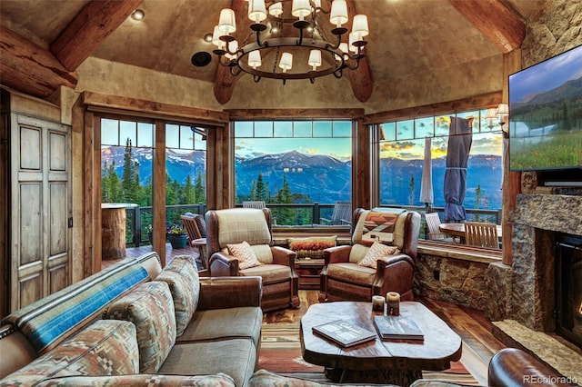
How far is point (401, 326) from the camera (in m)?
2.266
